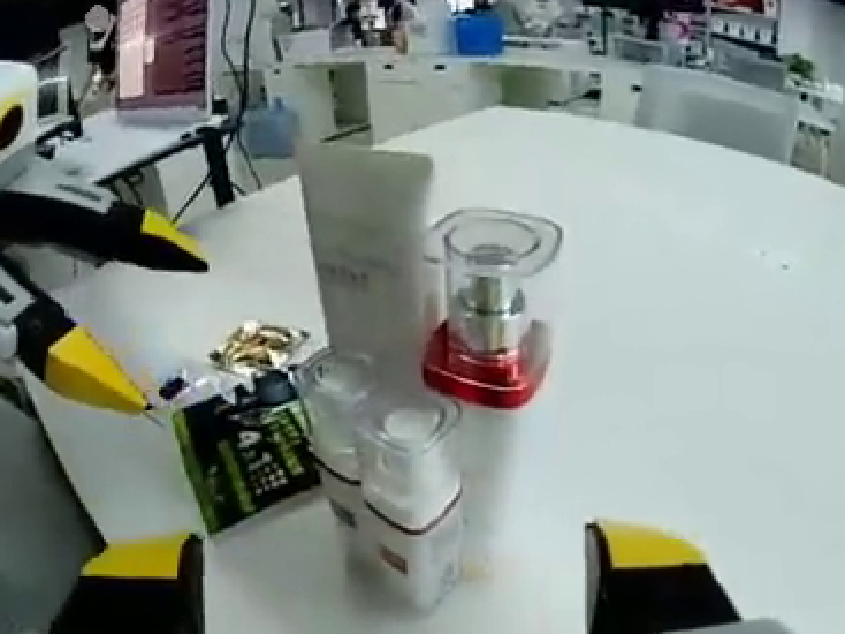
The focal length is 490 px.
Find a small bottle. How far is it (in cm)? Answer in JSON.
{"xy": [406, 455], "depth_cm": 13.8}
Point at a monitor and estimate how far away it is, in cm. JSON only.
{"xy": [164, 77], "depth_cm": 60.0}
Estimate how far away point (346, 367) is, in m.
0.16
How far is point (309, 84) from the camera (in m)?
3.49
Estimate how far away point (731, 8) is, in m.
3.44
